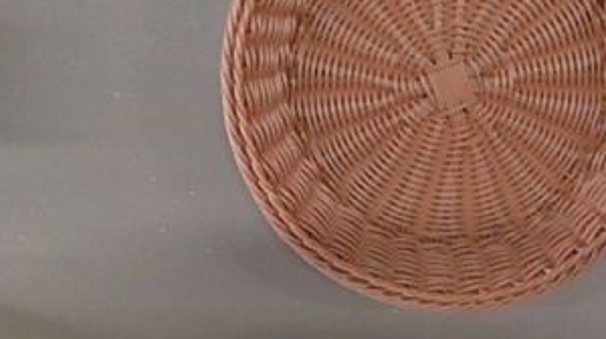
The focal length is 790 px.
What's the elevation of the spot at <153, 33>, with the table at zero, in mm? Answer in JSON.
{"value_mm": 0}

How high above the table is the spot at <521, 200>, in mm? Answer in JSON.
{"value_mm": 15}

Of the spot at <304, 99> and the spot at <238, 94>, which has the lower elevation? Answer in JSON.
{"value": "spot at <304, 99>"}

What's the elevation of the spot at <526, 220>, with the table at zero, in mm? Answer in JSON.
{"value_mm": 17}

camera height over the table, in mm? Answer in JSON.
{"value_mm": 557}

